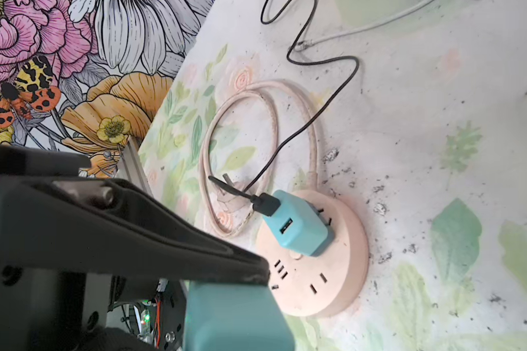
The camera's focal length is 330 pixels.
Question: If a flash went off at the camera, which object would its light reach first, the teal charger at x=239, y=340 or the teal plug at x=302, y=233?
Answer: the teal charger

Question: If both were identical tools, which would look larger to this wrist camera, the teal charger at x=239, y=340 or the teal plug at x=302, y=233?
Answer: the teal charger

